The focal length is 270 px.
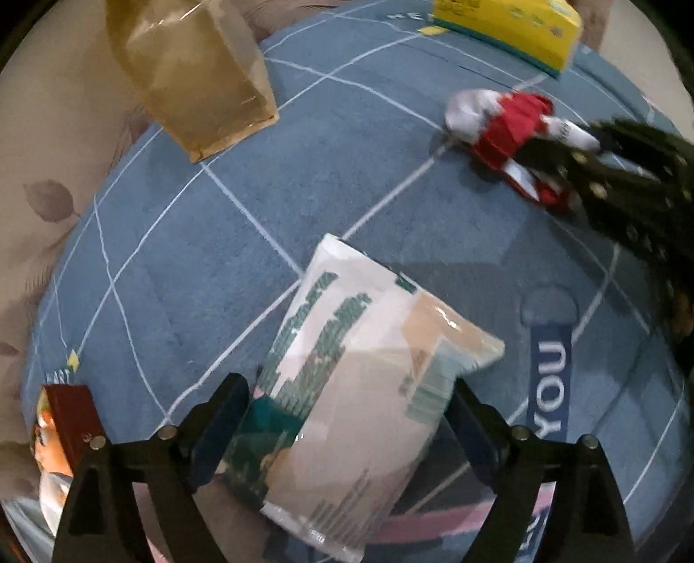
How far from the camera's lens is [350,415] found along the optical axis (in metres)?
0.09

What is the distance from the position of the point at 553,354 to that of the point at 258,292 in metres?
0.16

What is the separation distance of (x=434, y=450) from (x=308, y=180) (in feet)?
0.52

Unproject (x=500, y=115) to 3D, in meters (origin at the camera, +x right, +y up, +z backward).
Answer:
(0.073, 0.080, -0.098)

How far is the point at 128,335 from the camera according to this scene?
14.9 centimetres

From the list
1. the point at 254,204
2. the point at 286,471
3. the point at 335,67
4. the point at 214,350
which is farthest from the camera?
the point at 335,67

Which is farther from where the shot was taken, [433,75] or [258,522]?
[433,75]

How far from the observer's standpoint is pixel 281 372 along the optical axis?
0.322 feet

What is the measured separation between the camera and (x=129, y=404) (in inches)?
5.33

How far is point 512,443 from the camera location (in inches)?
2.37

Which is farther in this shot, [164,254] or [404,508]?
[164,254]

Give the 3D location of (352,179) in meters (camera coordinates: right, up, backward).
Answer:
(0.003, 0.058, -0.148)

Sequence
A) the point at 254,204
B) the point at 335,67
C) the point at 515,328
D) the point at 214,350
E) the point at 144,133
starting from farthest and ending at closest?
the point at 144,133
the point at 335,67
the point at 254,204
the point at 214,350
the point at 515,328

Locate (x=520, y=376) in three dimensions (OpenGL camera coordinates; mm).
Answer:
(82, -43, -105)

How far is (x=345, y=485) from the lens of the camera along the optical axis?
81 millimetres

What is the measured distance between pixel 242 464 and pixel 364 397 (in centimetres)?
6.3

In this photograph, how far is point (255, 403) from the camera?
0.319 ft

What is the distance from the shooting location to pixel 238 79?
0.13 m

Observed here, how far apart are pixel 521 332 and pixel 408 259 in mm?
67

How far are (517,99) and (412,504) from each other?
0.21 meters

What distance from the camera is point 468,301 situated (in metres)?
0.12

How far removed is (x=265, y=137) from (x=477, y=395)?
20.4 centimetres

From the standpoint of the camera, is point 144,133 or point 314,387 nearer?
point 314,387
